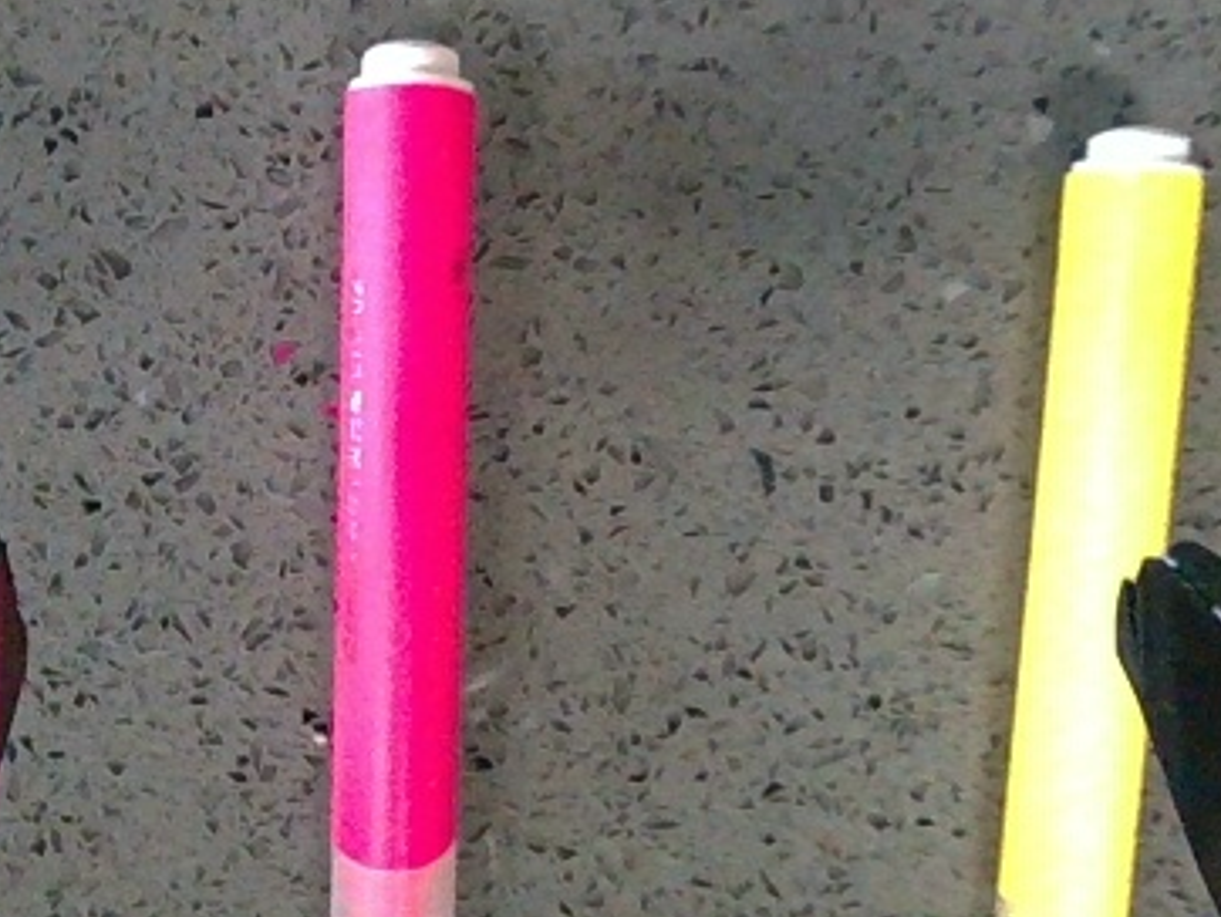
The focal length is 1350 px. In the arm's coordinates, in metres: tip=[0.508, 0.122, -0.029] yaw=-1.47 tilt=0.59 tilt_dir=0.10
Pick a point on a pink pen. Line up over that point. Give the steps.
Pink pen: pixel (413, 109)
Going straight down, the gripper lands at: (497, 496)
Error right in the picture ≈ -0.011 m
Error up in the picture ≈ 0.045 m
Picture right, in the arm's axes = (cos(yaw), sin(yaw)) = (cos(-1.47), sin(-1.47)) = (0.101, -0.995)
Picture up, in the arm's axes = (-sin(yaw), cos(yaw)) = (0.995, 0.101)
Move = error right * picture right + error up * picture up = -0.011 * (0.101, -0.995) + 0.045 * (0.995, 0.101) = (0.044, 0.015) m
New position = tip + move = (0.508, 0.122) + (0.044, 0.015) = (0.552, 0.137) m
Distance to move = sqrt(0.044^2 + 0.015^2) = 0.046 m
Lined up already (within 0.02 m)? 0.046 >= 0.02, so no
